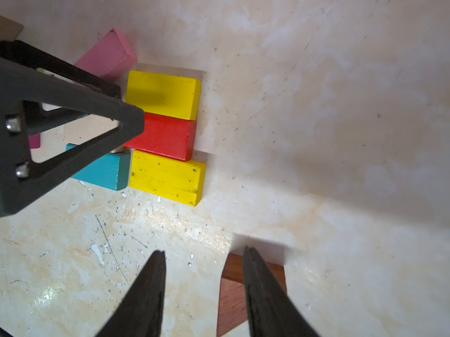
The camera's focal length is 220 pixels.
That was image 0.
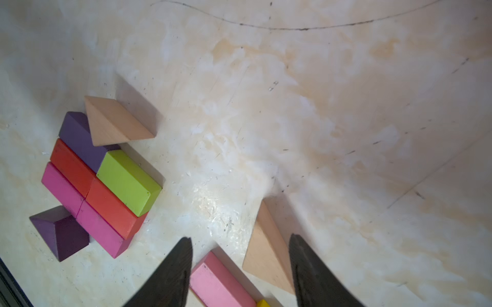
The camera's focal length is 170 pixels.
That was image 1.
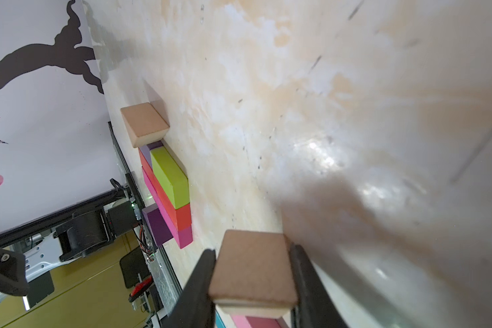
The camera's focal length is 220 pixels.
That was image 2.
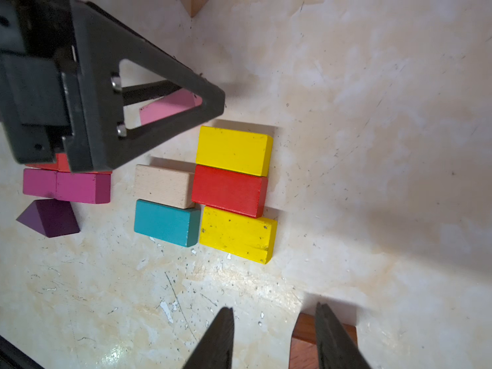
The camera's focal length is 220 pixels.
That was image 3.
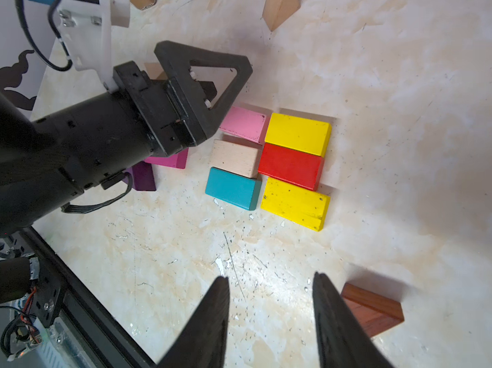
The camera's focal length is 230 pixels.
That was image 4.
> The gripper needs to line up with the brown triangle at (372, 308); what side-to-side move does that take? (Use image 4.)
Right by 3 inches
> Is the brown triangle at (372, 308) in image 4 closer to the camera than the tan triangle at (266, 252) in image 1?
No
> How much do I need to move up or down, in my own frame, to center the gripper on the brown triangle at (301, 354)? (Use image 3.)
Down by 3 inches
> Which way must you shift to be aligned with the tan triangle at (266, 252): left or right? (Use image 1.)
Right
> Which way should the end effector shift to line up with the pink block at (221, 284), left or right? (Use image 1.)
Left
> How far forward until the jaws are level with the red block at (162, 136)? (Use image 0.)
4 inches
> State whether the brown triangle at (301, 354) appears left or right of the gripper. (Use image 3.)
Right
